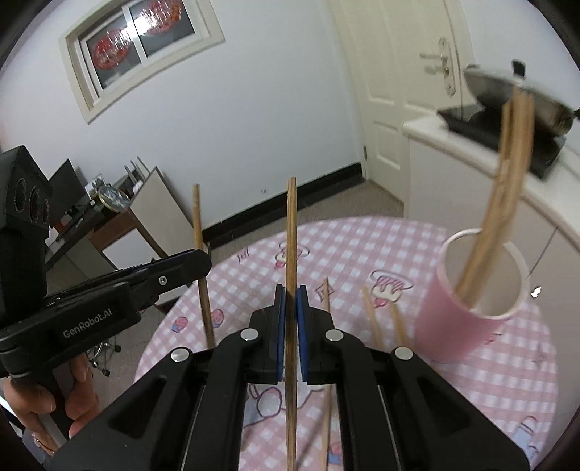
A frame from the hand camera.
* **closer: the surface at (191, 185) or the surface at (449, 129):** the surface at (449, 129)
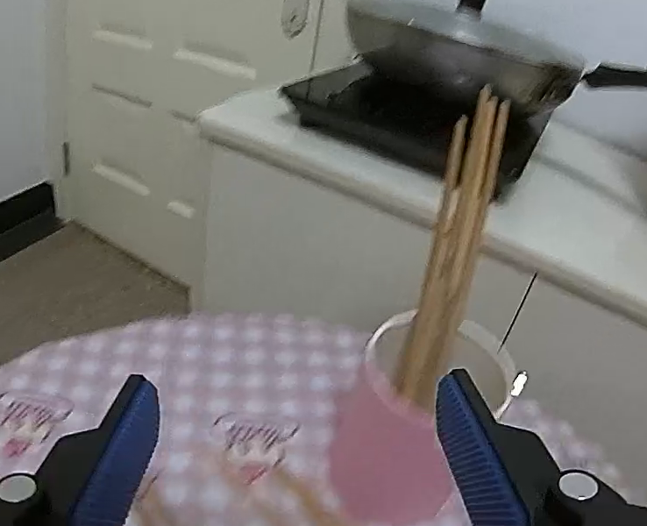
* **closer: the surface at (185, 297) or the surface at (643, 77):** the surface at (643, 77)
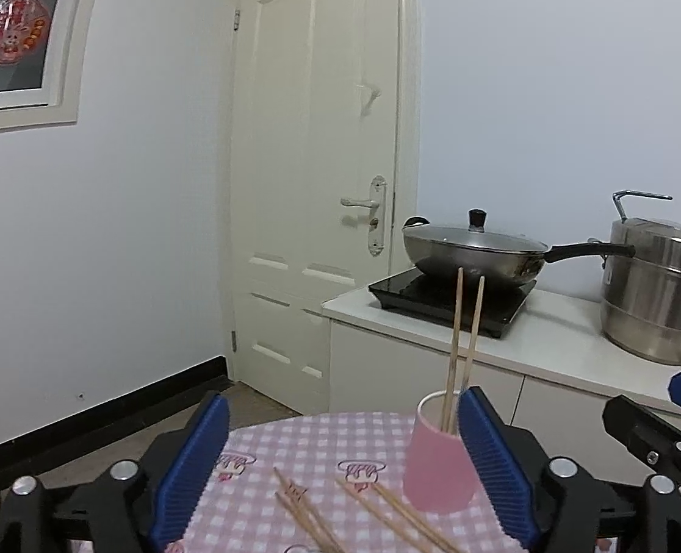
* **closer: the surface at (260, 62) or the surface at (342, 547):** the surface at (342, 547)
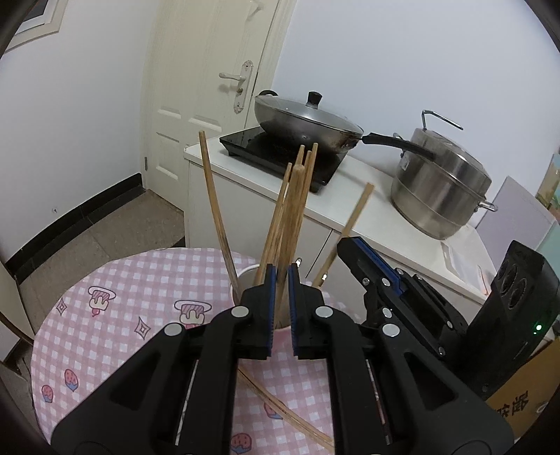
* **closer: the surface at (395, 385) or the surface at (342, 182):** the surface at (395, 385)
